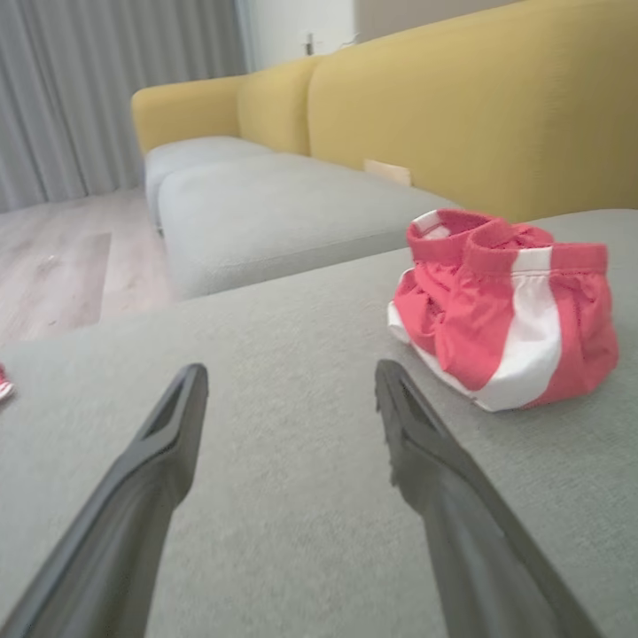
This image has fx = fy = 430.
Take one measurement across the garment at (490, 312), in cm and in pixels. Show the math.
Actual size ≈ 15.9 cm
Opposite edges: (397, 289), (617, 345)
Size in pixels = √((617 - 397)² + (345 - 289)²) = 227 px
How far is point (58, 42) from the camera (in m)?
3.061
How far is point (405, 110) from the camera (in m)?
1.038
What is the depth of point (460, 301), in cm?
28.2
